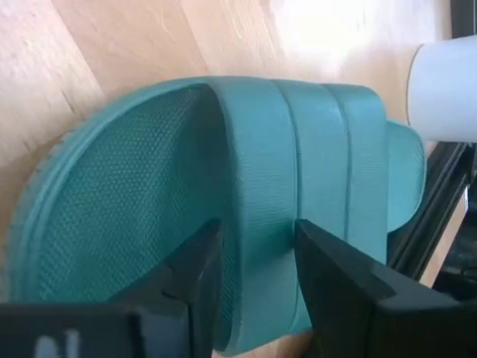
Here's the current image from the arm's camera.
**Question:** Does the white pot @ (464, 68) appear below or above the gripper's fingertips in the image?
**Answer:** above

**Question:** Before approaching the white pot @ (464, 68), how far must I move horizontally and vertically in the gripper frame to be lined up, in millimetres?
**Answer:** right 182 and up 47

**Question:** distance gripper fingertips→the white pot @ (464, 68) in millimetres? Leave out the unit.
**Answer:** 266

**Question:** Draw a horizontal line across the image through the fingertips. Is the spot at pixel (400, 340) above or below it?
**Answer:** below

